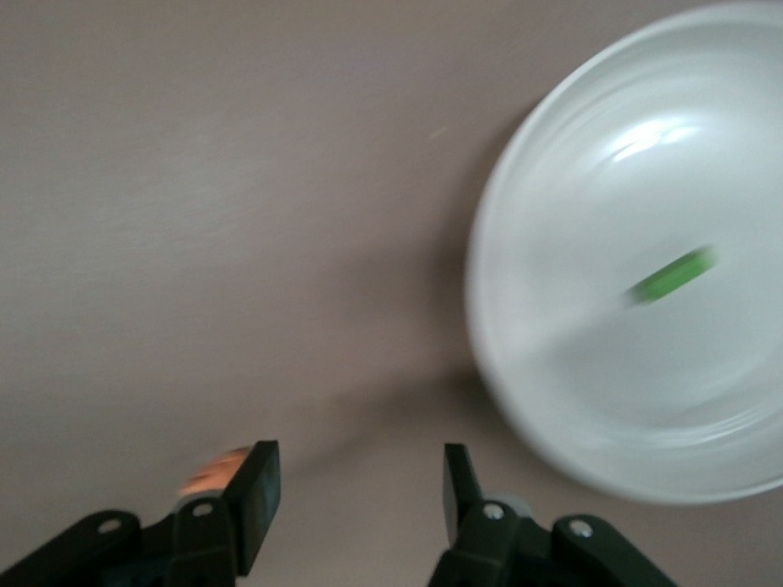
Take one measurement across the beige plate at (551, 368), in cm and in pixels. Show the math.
Real span ≈ 18.9 cm
Opposite edges: (624, 38), (624, 495)
Span in pixels = 495 - 38 = 457 px
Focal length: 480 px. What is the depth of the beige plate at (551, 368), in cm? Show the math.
Depth = focal length · real span / span in pixels = 480 · 18.9 / 457 = 19.9 cm
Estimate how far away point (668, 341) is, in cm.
21.4
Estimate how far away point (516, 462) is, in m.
0.227
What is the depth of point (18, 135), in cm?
20.4
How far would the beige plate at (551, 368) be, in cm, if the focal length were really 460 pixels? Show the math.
Depth = focal length · real span / span in pixels = 460 · 18.9 / 457 = 19.0 cm
